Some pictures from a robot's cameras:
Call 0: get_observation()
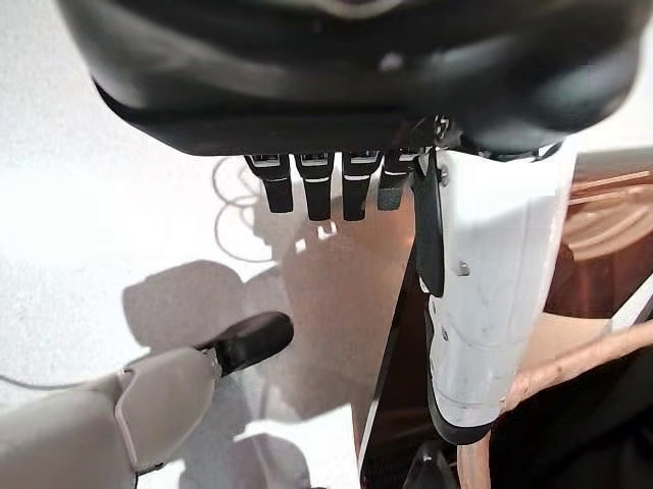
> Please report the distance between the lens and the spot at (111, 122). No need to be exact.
The camera is 467 millimetres from the spot at (111, 122).
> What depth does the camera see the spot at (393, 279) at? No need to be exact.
The camera is 532 millimetres from the spot at (393, 279).
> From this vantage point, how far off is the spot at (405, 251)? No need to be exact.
About 540 millimetres.
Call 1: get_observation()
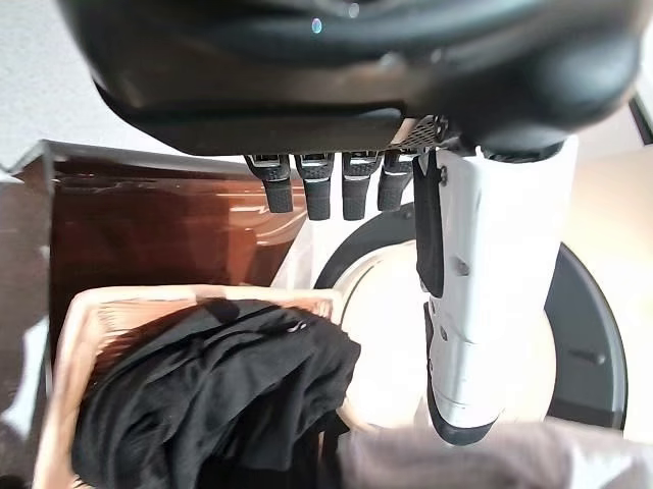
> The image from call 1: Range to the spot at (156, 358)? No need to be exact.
It's 197 millimetres away.
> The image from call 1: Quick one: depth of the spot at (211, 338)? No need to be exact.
I'd estimate 217 millimetres.
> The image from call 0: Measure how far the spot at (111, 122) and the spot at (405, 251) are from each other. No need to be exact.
I'd say 475 millimetres.
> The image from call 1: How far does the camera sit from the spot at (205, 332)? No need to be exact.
I'd estimate 221 millimetres.
